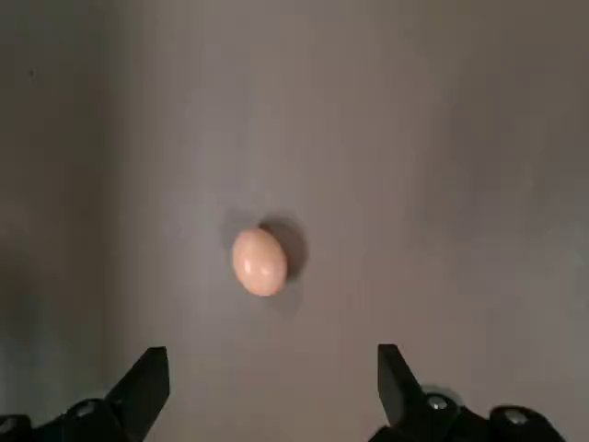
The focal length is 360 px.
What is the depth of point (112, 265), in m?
0.360
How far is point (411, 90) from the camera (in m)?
0.260
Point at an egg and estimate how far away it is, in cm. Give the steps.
Location: (259, 255)
Edge pixels: (259, 228), (259, 296)
Apparent size = 296 - 228 = 68 px
Physical size: about 5.4 cm
Distance = focal length * physical size / apparent size = 360 * 5.4 / 68 = 28.6 cm
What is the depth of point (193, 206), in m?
0.324
